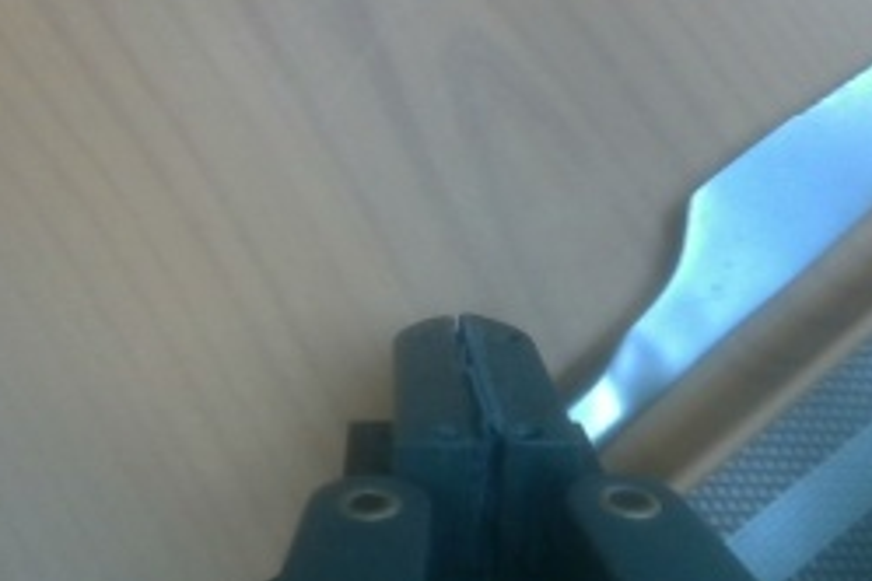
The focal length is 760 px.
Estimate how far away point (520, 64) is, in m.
0.126
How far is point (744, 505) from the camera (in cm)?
12.2
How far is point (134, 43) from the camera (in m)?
0.118
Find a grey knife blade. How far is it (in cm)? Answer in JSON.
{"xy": [807, 180], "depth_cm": 12.9}
